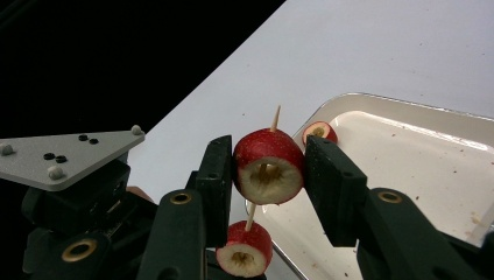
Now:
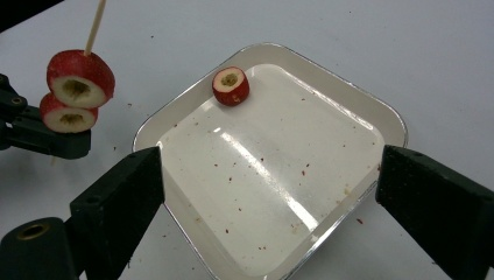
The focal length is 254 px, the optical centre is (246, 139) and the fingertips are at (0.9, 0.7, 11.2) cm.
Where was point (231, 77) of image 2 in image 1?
[318, 131]
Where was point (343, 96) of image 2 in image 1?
[437, 122]
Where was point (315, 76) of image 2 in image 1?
[400, 111]
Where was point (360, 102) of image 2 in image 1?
[460, 124]
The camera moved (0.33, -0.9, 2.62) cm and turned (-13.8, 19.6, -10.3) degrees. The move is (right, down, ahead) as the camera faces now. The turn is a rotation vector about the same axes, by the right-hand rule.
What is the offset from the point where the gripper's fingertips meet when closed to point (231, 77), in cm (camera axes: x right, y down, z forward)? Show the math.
Same point in image 1: (318, 131)
Lens distortion: small
Without the rotation = (318, 131) rotated by (13.8, -19.6, 10.3) degrees = (236, 75)
Parallax in x = 236 − 231 = 5 px, too small to triangulate
Depth by eye ≈ 20.7 cm
Right of the camera = (x − centre x) × depth / focal length = (231 − 246) × 20.7 / 254 = -1.2 cm
Down from the camera = (y − centre y) × depth / focal length = (77 − 139) × 20.7 / 254 = -5.1 cm
From the fingertips = (right, down, depth) − fingertips = (-1.2, -5.1, 20.7) − (0.9, 0.7, 11.2) = (-2.1, -5.8, 9.5) cm
If I closed now, would that point be between the fingertips? no
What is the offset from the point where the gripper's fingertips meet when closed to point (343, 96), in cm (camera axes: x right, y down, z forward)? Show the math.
Same point in image 1: (437, 122)
Lens distortion: small
Without the rotation = (437, 122) rotated by (13.8, -19.6, 10.3) degrees = (334, 90)
Parallax in x = 334 − 343 = -9 px, too small to triangulate
Depth by eye ≈ 18.7 cm
Right of the camera = (x − centre x) × depth / focal length = (343 − 246) × 18.7 / 254 = 7.1 cm
Down from the camera = (y − centre y) × depth / focal length = (96 − 139) × 18.7 / 254 = -3.2 cm
From the fingertips = (right, down, depth) − fingertips = (7.1, -3.2, 18.7) − (0.9, 0.7, 11.2) = (6.2, -3.9, 7.5) cm
If I closed now, would that point be between the fingertips? no
